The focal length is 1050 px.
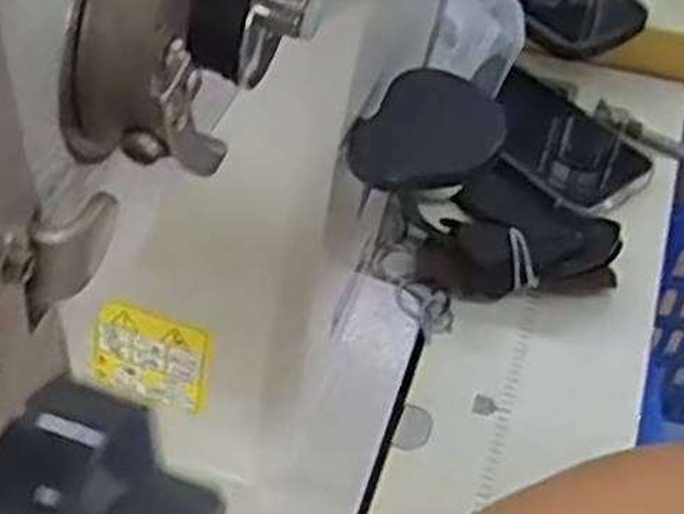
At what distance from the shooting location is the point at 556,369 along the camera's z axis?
1.775 ft

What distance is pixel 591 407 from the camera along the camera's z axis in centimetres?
52.5

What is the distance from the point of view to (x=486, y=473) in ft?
1.662

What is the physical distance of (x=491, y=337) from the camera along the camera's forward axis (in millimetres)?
552

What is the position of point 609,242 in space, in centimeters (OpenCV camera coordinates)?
(14.5, -0.8, 56.7)

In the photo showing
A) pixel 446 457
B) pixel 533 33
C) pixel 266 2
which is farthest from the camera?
pixel 533 33

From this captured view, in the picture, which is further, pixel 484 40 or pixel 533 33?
pixel 533 33

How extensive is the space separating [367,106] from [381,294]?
0.739 feet

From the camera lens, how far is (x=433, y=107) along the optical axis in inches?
13.97

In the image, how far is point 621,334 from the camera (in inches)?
21.87

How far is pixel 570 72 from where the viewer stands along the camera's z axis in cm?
68.7

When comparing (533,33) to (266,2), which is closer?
(266,2)

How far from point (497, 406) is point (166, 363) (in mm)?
179

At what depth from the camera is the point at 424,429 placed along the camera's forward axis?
511 mm

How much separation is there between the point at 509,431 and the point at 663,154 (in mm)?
231

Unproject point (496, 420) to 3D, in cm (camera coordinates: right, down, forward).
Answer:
(7.7, 8.1, 51.9)

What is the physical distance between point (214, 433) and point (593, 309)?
0.221 meters

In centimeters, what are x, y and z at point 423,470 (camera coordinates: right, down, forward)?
(3.9, 10.2, 50.1)

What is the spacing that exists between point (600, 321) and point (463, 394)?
0.091 metres

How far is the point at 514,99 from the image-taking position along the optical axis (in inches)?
28.42

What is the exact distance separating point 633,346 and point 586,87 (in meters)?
0.217

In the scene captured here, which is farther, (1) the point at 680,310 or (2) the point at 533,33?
(1) the point at 680,310

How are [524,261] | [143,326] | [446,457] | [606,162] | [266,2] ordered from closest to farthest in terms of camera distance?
1. [266,2]
2. [143,326]
3. [446,457]
4. [524,261]
5. [606,162]
